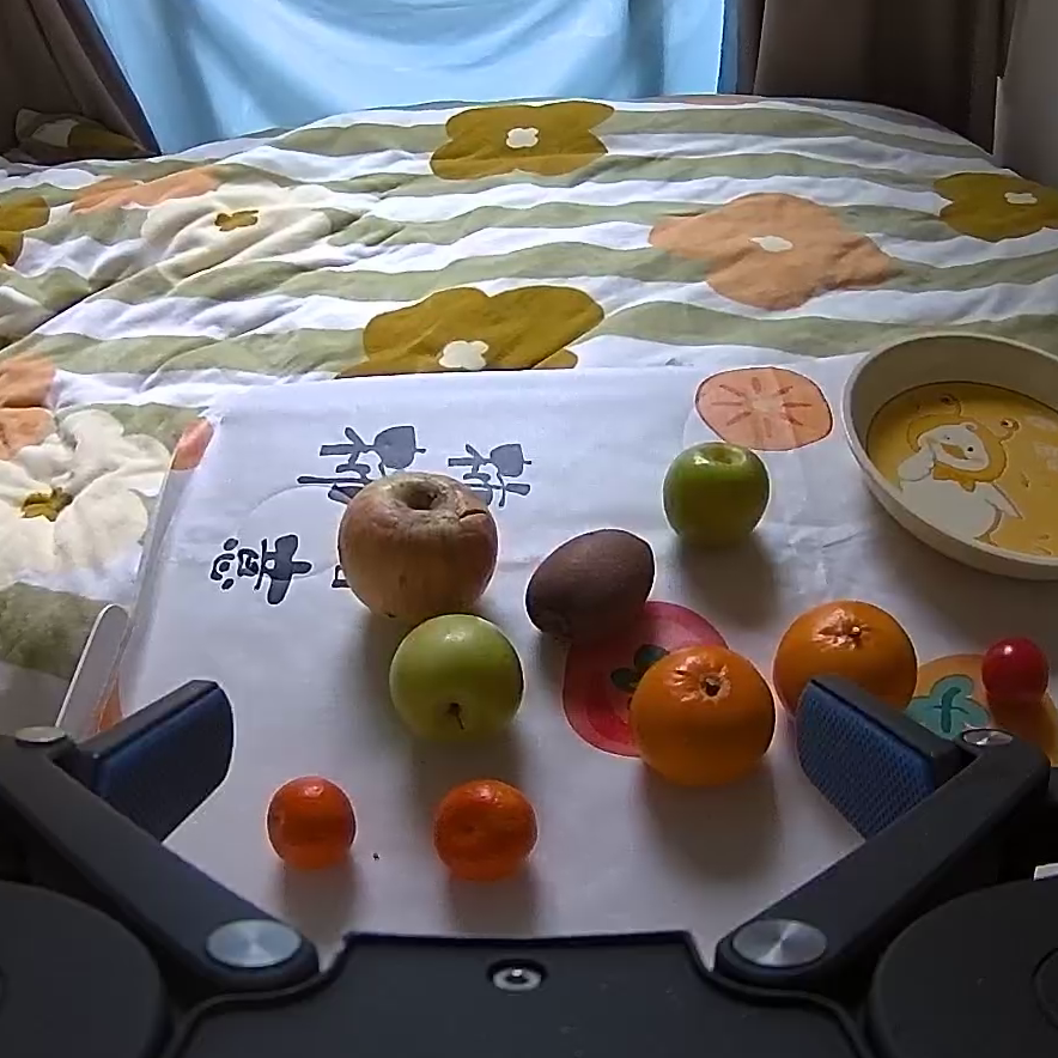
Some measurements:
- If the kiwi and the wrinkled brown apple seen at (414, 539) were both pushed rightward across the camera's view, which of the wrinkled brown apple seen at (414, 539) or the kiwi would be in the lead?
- The kiwi.
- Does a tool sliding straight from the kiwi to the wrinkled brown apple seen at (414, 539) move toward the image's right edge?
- No.
